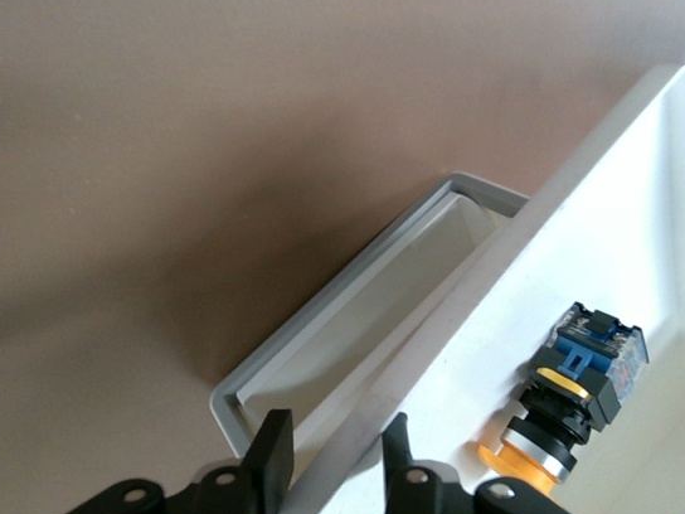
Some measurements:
Query: Is the spot at (x=456, y=107) farther from the camera than the spot at (x=657, y=156)?
Result: Yes
Query: Measure the straight-line distance from the spot at (x=58, y=290) to the spot at (x=103, y=49). Use centimetres. Use a full sentence.
Result: In the real scene, the spot at (x=58, y=290) and the spot at (x=103, y=49) are separated by 14.1 cm, point to point.
Query: is the camera less than 73 cm away from the spot at (x=325, y=61)
Result: Yes
Query: which is nearer, the spot at (x=583, y=422) or the spot at (x=103, y=49)
Use a full sentence.
Result: Between the spot at (x=583, y=422) and the spot at (x=103, y=49), the one that comes first in depth is the spot at (x=583, y=422).
Query: Depth check: which is nearer the camera, the spot at (x=58, y=290) or the spot at (x=431, y=391)? Use a full sentence.
Result: The nearer to the camera, of the spot at (x=58, y=290) and the spot at (x=431, y=391), is the spot at (x=431, y=391).
